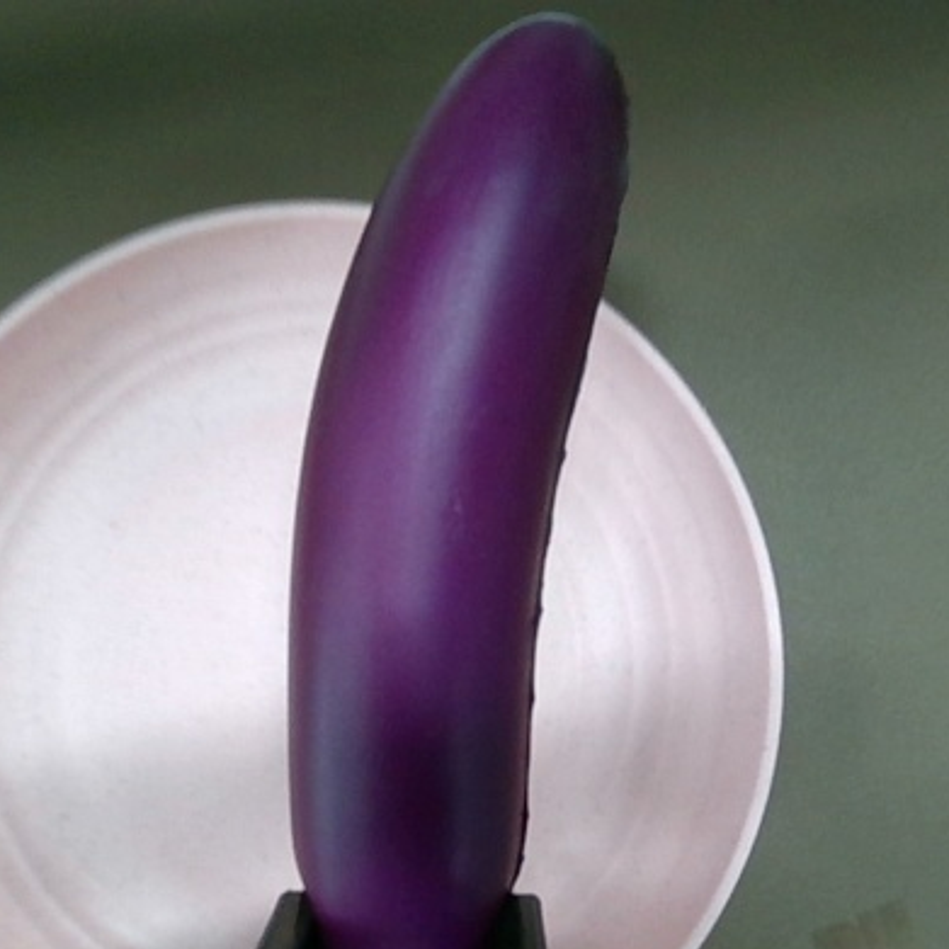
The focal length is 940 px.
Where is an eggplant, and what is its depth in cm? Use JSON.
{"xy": [462, 328], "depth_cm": 10.7}
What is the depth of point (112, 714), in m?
0.21
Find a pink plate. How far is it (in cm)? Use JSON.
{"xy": [57, 641], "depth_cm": 21.3}
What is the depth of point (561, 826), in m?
0.21
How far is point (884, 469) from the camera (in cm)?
22.5
